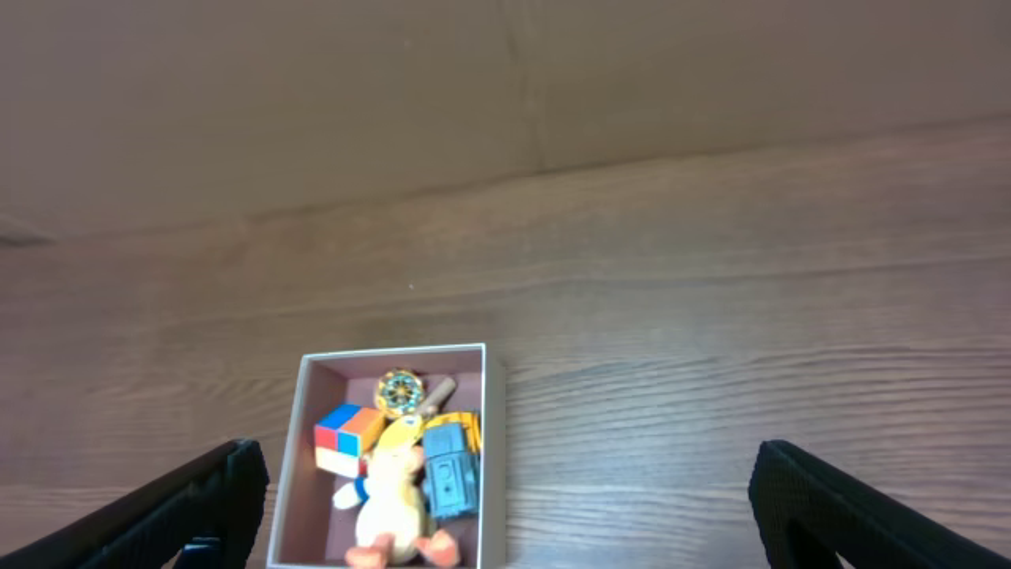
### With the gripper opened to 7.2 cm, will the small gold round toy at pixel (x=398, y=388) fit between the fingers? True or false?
True

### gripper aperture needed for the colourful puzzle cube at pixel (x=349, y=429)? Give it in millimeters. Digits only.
56

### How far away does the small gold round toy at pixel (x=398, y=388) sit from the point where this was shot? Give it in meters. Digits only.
0.543

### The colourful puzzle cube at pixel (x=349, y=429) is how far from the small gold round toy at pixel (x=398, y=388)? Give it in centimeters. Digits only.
6.6

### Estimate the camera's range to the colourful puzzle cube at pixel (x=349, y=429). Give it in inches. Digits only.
19.7

